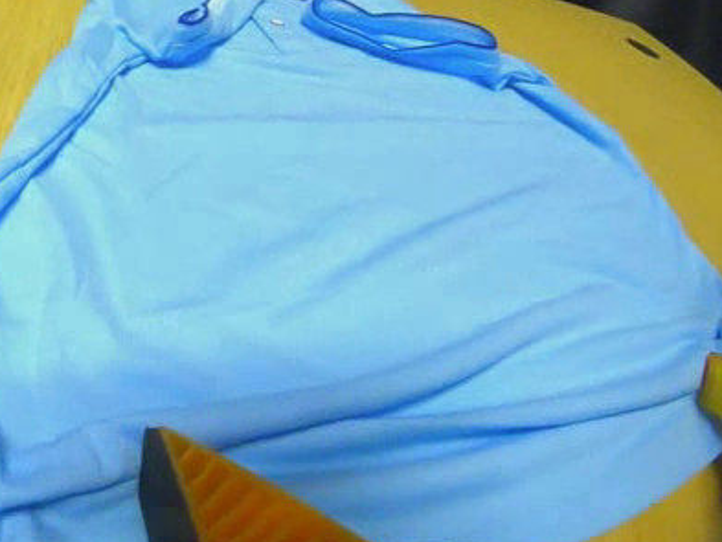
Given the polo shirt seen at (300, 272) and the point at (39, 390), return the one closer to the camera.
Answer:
The point at (39, 390).
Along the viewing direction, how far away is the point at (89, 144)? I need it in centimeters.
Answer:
22.4 cm.
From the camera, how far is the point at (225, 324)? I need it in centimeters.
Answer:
18.3 cm.
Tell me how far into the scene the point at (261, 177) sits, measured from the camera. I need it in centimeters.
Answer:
24.8 cm.
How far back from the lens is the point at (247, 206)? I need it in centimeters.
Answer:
23.0 cm.
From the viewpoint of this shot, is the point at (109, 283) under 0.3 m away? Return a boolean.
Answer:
True
